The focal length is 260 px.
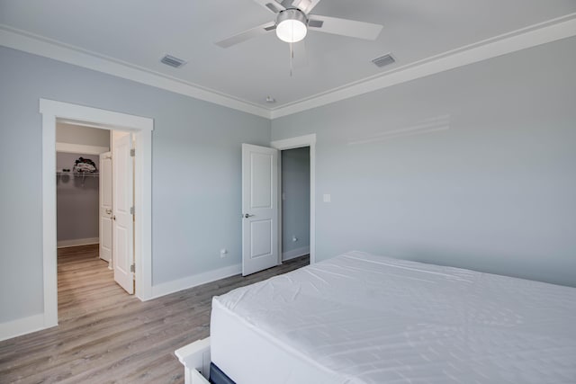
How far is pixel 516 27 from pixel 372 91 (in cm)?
135

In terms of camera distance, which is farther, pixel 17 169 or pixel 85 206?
pixel 85 206

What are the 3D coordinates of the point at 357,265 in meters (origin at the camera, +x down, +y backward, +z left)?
(0.61, -2.11, -0.57)

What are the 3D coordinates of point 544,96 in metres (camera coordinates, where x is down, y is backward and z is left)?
(-0.81, -2.17, -2.16)

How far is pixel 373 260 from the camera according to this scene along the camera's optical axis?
2.27 m

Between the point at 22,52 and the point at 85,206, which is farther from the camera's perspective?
the point at 85,206

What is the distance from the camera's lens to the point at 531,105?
7.29 feet

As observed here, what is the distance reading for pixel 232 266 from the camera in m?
3.87

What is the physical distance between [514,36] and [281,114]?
288 centimetres

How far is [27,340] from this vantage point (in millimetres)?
2195

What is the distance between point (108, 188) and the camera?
14.6ft

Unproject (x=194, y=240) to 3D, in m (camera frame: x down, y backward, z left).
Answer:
(0.65, -3.43, 1.24)

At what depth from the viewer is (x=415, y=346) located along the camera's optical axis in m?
1.02

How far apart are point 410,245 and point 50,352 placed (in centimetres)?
342

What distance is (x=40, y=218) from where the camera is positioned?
7.73 feet

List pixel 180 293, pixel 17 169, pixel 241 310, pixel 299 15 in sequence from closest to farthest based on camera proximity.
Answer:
1. pixel 241 310
2. pixel 299 15
3. pixel 17 169
4. pixel 180 293

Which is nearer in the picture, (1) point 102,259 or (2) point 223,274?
(2) point 223,274

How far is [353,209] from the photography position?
3338mm

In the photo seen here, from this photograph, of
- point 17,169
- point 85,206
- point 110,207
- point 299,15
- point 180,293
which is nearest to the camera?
point 299,15

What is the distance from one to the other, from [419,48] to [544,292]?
7.24 ft

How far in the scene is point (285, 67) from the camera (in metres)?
2.85

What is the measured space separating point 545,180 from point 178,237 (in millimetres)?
3787

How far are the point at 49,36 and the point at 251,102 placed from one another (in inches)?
89.5
